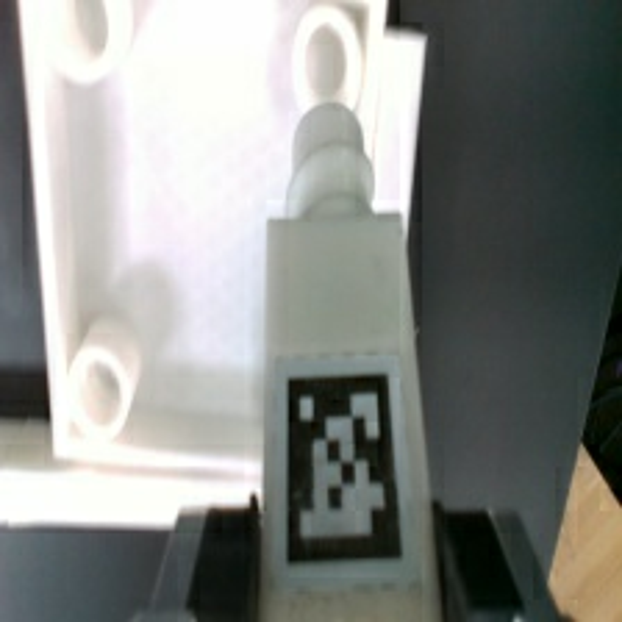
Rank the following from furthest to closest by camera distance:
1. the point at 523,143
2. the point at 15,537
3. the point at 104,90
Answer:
the point at 15,537 → the point at 523,143 → the point at 104,90

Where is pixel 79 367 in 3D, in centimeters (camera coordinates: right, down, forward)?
(-13.4, 2.0, 25.0)

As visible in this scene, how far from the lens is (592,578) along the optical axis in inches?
53.90

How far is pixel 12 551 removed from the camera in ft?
0.979

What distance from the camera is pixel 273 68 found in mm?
236

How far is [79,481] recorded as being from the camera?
10.30 inches

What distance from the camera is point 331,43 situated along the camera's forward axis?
22.7 centimetres

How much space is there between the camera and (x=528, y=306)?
0.941 feet

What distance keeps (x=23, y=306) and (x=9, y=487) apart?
0.062 metres

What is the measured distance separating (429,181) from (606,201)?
115 mm

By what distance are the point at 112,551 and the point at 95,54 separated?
0.189 metres

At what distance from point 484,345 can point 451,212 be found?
6.1 centimetres

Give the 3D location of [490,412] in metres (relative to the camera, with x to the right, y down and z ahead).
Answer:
(0.121, 0.041, 0.305)

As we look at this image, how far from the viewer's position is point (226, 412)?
0.285 meters

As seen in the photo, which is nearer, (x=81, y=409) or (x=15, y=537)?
(x=81, y=409)

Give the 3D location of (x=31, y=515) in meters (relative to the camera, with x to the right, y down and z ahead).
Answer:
(-0.174, 0.072, 0.269)

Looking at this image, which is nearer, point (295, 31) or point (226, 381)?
point (295, 31)

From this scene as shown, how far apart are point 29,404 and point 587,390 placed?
367 mm

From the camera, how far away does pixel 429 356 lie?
0.290m

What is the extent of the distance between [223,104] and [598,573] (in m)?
1.558

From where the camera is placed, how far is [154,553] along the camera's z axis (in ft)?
1.016

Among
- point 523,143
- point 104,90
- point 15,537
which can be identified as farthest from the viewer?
point 15,537

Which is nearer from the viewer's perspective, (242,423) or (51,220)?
(51,220)
